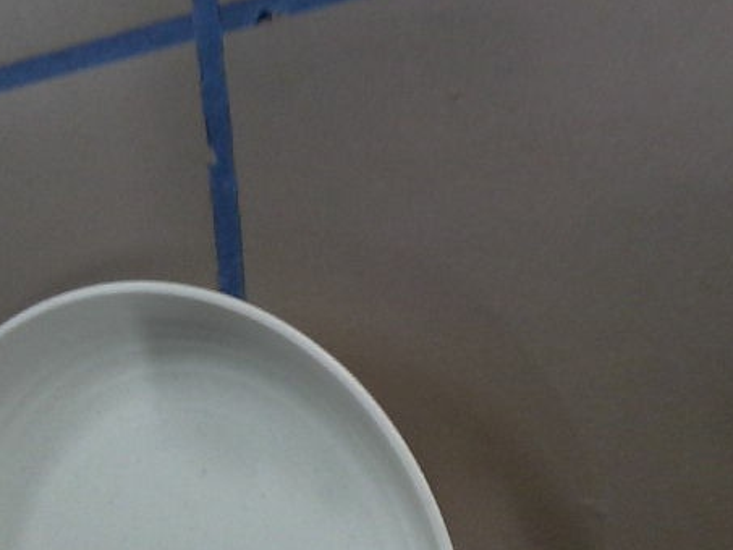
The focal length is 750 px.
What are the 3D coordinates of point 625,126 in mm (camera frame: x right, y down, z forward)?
(72, -41, 203)

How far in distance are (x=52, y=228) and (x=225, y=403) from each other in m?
0.09

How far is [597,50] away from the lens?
0.20m

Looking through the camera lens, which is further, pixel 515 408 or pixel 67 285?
pixel 67 285

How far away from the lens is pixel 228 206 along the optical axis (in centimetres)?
24.9

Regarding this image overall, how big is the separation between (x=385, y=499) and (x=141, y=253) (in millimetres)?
116

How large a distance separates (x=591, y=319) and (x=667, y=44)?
7.9 cm

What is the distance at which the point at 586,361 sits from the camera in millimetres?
207

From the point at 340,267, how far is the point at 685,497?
118mm

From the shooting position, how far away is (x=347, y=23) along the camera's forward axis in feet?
0.76

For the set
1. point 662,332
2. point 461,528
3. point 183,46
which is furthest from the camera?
point 183,46

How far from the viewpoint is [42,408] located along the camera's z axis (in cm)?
26.9

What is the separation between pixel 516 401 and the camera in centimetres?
21.3

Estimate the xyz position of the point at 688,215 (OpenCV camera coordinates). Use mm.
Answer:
(87, -16, 197)

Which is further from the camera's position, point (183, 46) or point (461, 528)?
point (183, 46)

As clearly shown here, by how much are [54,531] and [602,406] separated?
0.20 meters

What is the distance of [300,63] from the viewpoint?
0.24m

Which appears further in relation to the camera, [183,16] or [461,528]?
[183,16]

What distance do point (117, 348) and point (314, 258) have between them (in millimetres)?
75

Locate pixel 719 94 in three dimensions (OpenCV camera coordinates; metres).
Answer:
(0.095, -0.049, 0.195)

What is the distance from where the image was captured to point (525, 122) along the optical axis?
0.695 ft

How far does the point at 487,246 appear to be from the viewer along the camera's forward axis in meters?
0.22

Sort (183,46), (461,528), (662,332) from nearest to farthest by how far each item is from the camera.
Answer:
(662,332), (461,528), (183,46)
